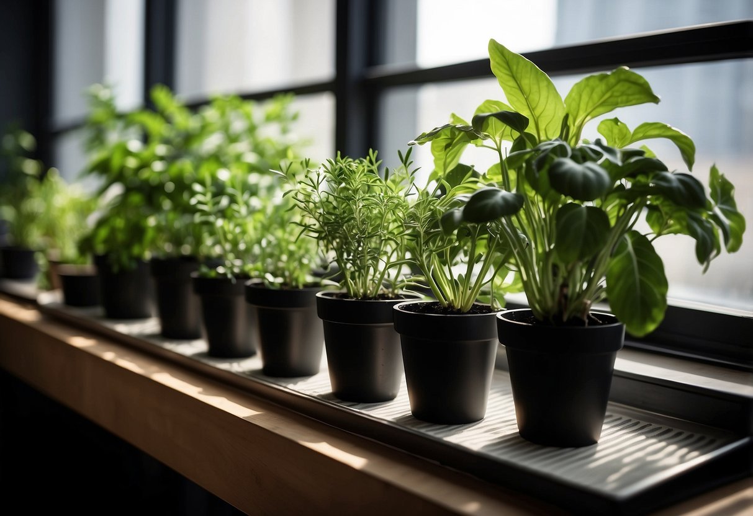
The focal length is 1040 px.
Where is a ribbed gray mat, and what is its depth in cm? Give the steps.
Pixel: (494, 438)
Endpoints: (41, 301), (715, 454)
Apparent size = sqrt((715 - 41)**2 + (454 - 301)**2) = 691 px
Real size ~ 66.5 cm
Distance from the camera = focal length * real size / apparent size = 1040 * 66.5 / 691 = 100.1 cm
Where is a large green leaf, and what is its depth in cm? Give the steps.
Pixel: (636, 284)
Endpoints: (631, 231), (642, 336)
Apparent size = sqrt((642 - 631)**2 + (336 - 231)**2) = 106 px
Real size ~ 9.4 cm
Distance from the camera = focal length * real size / apparent size = 1040 * 9.4 / 106 = 92.2 cm
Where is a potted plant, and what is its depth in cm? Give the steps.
Pixel: (581, 232)
Endpoints: (581, 443), (587, 76)
Apparent size = sqrt((587 - 581)**2 + (443 - 76)**2) = 367 px
Real size ~ 34.2 cm
Distance from the camera = focal length * real size / apparent size = 1040 * 34.2 / 367 = 96.9 cm
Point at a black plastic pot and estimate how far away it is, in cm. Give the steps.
Pixel: (560, 376)
Endpoints: (551, 325), (572, 445)
Apparent size = sqrt((572 - 551)**2 + (445 - 325)**2) = 122 px
Real size ~ 11.4 cm
Distance from the camera = focal length * real size / apparent size = 1040 * 11.4 / 122 = 97.2 cm
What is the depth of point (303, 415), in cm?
113.3
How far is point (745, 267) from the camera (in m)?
1.149
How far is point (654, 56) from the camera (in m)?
1.184
